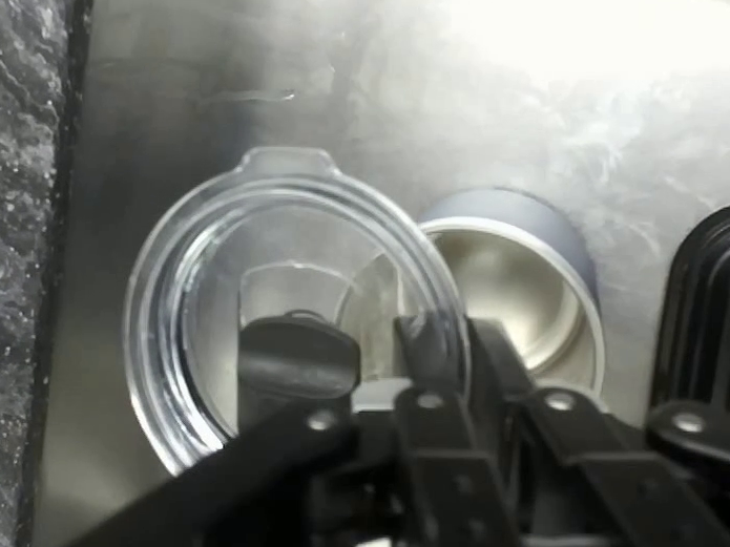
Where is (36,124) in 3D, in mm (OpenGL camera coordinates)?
(-104, 47, -237)

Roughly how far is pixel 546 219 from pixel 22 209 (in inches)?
7.82

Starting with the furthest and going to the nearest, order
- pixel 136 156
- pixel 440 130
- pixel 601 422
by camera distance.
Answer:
pixel 440 130
pixel 136 156
pixel 601 422

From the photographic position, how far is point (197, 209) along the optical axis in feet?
0.651

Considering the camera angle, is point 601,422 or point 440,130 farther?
point 440,130

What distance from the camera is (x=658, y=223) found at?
328 mm

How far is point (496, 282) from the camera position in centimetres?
34.0

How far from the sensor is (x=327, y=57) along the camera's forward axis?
347mm

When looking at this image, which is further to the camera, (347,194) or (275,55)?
(275,55)

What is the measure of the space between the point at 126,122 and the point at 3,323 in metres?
0.084

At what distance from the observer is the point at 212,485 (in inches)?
4.03

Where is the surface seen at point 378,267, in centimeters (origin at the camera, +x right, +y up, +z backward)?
(0.3, 0.2, -19.2)

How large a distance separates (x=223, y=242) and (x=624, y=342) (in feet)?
0.685

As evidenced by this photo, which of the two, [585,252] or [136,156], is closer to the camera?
[136,156]

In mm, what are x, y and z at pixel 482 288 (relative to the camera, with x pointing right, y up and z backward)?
(51, -7, -343)

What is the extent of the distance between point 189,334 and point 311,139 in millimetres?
174

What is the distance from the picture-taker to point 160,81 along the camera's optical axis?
28.9 cm

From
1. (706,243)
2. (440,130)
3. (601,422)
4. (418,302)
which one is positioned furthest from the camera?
(440,130)

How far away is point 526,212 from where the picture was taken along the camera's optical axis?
316 millimetres

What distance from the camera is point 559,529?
114 mm

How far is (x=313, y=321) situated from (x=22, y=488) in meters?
0.154

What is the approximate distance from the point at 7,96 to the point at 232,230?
0.322ft

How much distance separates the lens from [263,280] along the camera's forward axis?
0.203 metres
